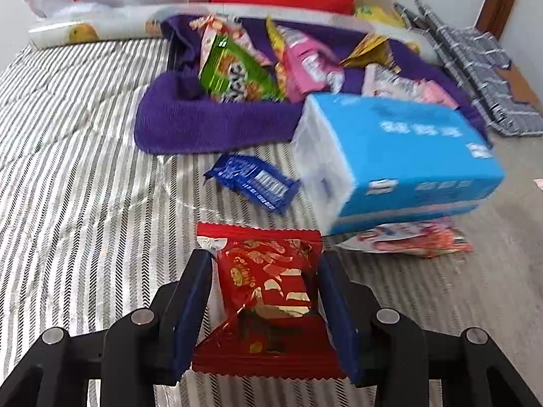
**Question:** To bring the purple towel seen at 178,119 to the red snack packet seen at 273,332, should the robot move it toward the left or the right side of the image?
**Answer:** Right.

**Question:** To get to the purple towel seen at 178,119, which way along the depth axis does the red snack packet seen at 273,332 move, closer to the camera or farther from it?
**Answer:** Farther.

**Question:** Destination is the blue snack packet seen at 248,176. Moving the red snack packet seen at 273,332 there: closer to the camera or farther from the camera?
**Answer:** Farther.

